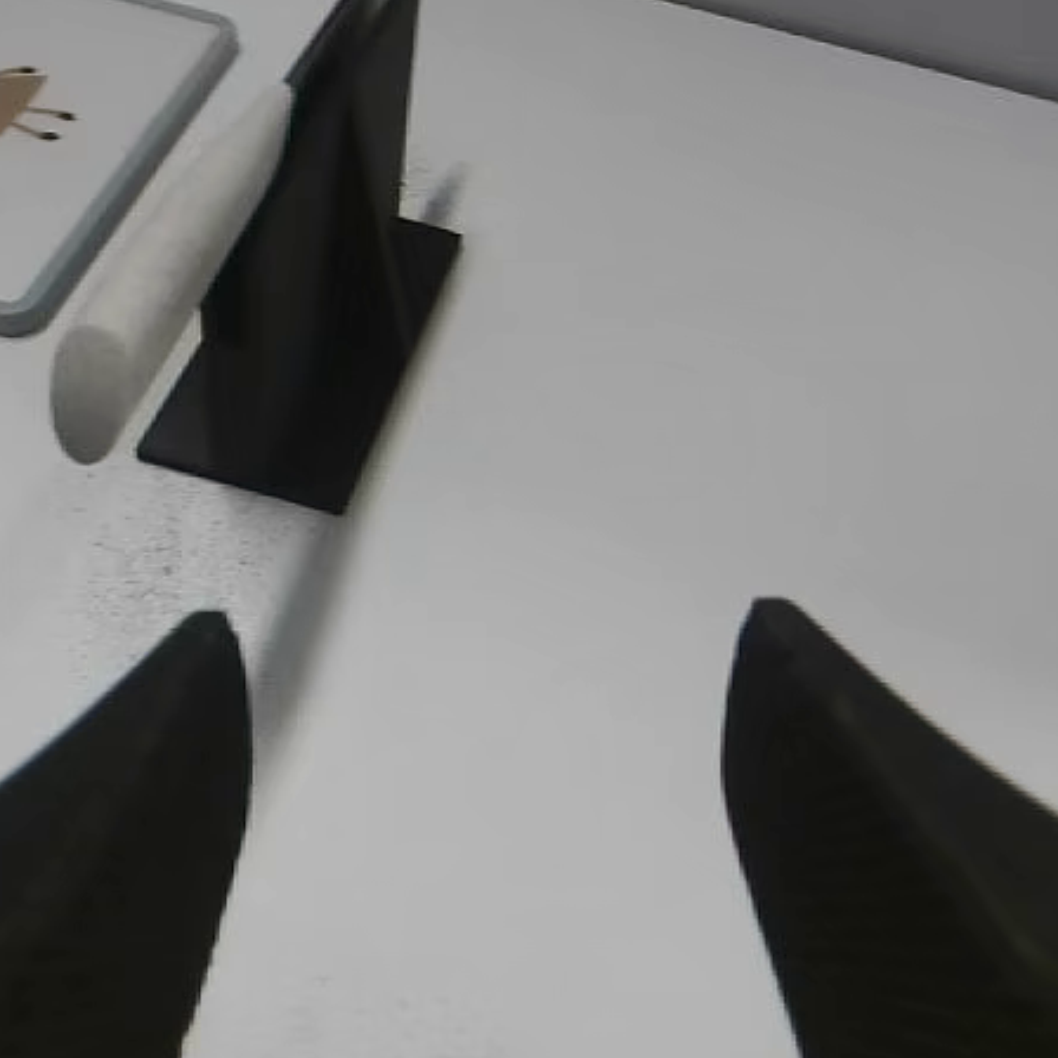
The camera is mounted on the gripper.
1. Set the gripper width for the handle at (112, 353): how wide is it?
0.9in
2. Find the distance between the black stand at (322, 298) and the handle at (112, 353).
6.3in
3. what is distance of the handle at (112, 353) to the camera
10.0in
